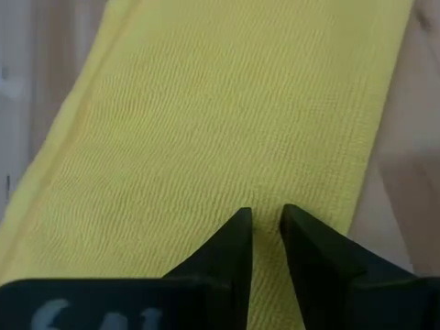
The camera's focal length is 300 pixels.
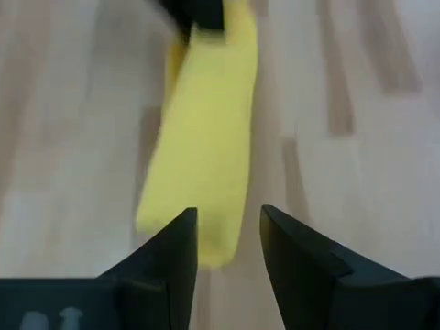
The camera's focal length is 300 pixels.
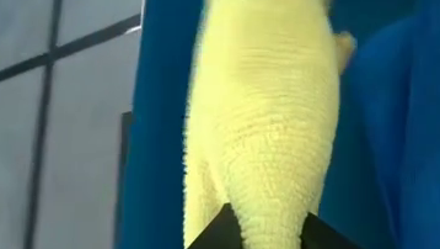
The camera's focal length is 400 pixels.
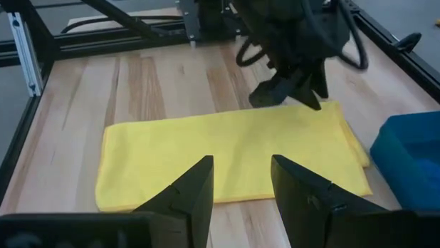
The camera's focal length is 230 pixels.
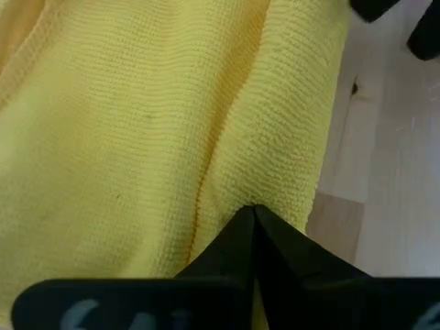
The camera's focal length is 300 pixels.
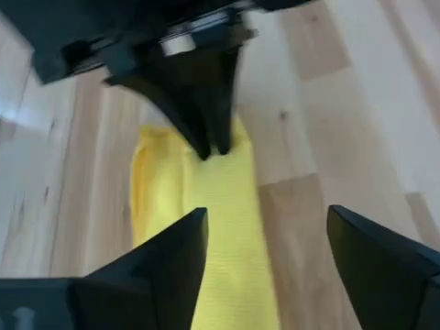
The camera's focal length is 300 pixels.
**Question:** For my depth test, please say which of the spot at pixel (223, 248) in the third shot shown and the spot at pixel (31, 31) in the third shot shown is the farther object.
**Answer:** the spot at pixel (31, 31) in the third shot shown

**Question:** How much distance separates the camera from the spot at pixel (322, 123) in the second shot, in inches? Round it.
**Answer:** 7 inches

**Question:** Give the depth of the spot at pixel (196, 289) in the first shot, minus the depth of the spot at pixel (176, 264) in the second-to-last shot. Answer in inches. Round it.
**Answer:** -3 inches

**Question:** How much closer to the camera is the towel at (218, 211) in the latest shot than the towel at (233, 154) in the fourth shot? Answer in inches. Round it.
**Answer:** 7 inches

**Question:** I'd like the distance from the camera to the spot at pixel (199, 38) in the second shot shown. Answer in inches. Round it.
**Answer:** 7 inches

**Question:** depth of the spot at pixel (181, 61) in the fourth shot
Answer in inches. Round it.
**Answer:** 20 inches

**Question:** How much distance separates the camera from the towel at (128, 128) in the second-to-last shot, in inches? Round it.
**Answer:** 5 inches

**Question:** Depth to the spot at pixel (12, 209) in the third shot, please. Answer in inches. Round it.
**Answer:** 68 inches

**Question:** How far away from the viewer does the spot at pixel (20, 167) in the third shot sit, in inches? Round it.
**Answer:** 70 inches

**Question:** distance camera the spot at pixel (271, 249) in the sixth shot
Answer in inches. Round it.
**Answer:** 7 inches

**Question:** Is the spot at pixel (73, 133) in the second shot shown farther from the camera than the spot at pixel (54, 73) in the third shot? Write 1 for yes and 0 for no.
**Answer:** 0

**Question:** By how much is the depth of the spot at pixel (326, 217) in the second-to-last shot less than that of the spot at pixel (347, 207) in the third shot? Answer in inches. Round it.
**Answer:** 3 inches

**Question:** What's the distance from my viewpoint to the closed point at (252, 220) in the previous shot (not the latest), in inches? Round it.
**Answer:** 4 inches

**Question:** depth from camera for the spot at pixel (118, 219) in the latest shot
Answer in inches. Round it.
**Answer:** 9 inches

